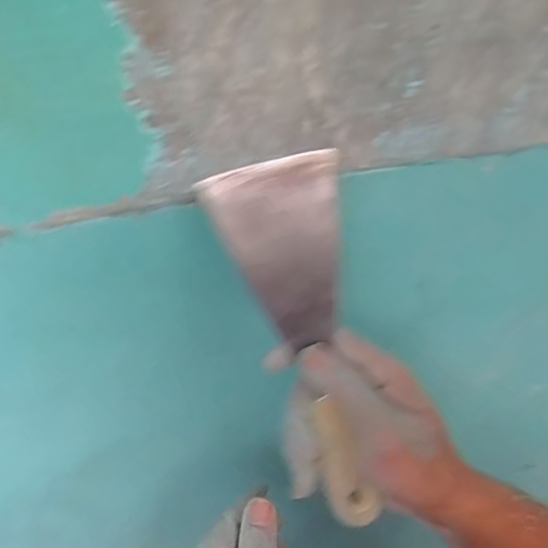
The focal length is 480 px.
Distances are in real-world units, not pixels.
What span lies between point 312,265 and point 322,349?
0.149 ft

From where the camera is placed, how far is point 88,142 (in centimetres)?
24.1

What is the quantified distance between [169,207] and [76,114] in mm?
67

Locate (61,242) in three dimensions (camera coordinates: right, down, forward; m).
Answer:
(-0.120, -0.018, 0.273)

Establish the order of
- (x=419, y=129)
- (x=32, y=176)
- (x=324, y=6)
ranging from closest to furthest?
(x=324, y=6)
(x=32, y=176)
(x=419, y=129)

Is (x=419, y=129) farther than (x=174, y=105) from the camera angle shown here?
Yes

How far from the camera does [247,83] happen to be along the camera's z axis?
239 mm

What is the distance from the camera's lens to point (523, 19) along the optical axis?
0.799ft

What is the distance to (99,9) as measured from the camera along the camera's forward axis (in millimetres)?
206

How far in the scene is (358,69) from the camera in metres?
0.245

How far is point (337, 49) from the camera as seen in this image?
236mm

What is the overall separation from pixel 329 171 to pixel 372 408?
0.415 ft

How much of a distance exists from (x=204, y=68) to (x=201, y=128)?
0.030 meters

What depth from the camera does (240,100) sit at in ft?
0.799

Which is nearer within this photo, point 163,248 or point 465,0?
point 465,0

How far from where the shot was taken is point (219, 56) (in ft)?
0.750

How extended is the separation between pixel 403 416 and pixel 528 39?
8.14 inches

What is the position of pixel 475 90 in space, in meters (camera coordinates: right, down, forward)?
(0.111, -0.101, 0.265)

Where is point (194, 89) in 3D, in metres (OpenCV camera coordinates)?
(-0.039, -0.090, 0.236)

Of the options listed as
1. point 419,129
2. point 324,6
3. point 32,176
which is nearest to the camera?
point 324,6

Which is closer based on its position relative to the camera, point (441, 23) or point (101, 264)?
point (441, 23)

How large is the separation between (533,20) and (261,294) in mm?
197

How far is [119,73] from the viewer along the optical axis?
22.3 centimetres
